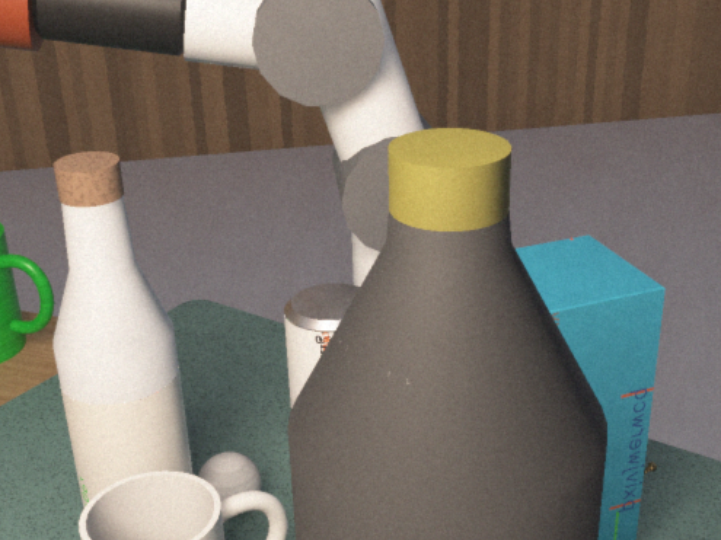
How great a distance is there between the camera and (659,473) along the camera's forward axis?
0.63m

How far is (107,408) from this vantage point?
0.51 metres

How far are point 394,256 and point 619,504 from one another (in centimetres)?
34.3

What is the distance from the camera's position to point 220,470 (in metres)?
0.59

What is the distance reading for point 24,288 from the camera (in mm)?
2482

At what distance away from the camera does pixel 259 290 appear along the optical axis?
7.997 feet

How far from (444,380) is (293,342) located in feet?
1.04

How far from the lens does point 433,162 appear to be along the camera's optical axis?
238mm

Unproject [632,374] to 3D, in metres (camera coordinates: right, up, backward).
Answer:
(0.137, -0.053, -0.506)

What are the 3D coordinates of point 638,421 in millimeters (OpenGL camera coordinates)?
(144, -78, -521)

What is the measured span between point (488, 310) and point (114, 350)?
29.7 centimetres

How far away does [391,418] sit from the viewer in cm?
24.7

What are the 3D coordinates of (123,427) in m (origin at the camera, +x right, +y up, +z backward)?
(-0.119, -0.079, -0.517)

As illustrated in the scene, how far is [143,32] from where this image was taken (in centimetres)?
55.0

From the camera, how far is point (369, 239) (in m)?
0.60
